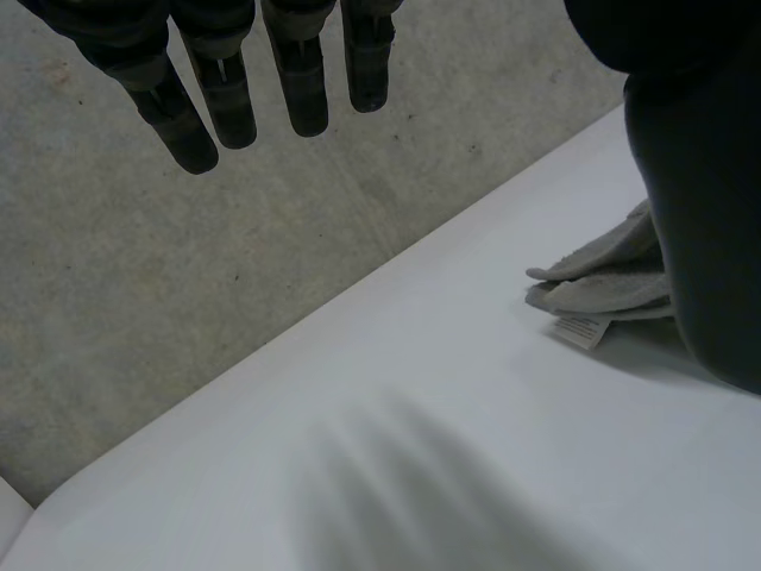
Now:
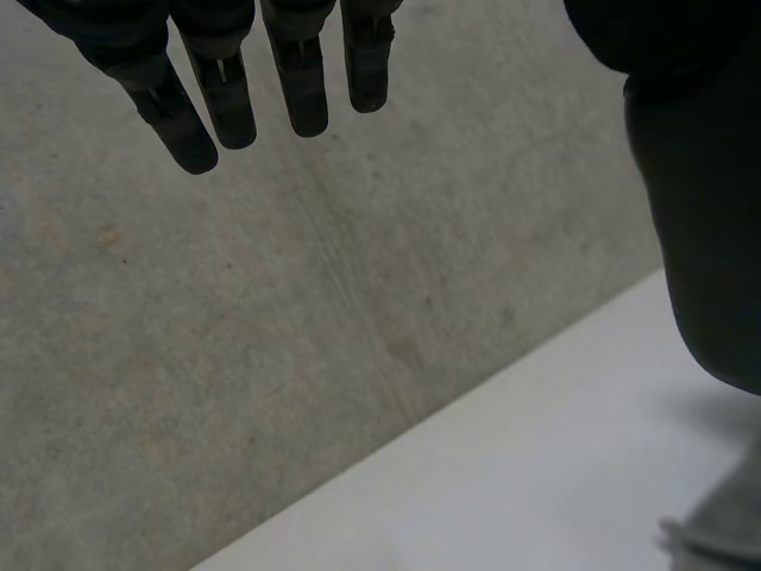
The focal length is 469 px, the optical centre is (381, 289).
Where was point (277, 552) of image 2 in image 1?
[271, 364]
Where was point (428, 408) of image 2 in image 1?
[402, 242]
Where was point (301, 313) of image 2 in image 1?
[270, 152]
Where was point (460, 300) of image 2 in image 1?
[428, 136]
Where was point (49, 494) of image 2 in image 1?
[53, 331]
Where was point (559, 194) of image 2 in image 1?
[526, 22]
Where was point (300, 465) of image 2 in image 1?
[285, 298]
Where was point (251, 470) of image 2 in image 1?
[239, 304]
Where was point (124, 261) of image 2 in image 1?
[80, 102]
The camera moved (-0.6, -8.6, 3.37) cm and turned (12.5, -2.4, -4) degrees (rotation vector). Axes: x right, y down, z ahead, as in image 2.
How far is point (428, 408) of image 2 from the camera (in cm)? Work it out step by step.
Match in image 1: (402, 242)
Lens distortion: small
Corrected for the turn = (402, 242) rotated by (-12.5, 2.4, 4) degrees = (422, 347)
Disparity in y = 347 − 408 = -61 px
Pixels from centre = 347 − 289 = 58 px
Depth = (focal length × move down − pixels from centre × move ahead) ÷ disparity = (469 × (-8.6) − 58 × 3.37) ÷ (-61) = (-4033.4 − 195.46) ÷ (-61) = -4228.86 ÷ (-61) = 69.3 cm
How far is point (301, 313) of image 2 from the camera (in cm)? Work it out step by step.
Match in image 1: (270, 152)
Lens distortion: small
Corrected for the turn = (270, 152) rotated by (-12.5, 2.4, 4) degrees = (300, 252)
Disparity in y = 252 − 313 = -61 px
Pixels from centre = 252 − 289 = -37 px
Depth = (focal length × move down − pixels from centre × move ahead) ÷ disparity = (469 × (-8.6) − (-37) × 3.37) ÷ (-61) = (-4033.4 − (-124.69)) ÷ (-61) = -3908.71 ÷ (-61) = 64.1 cm
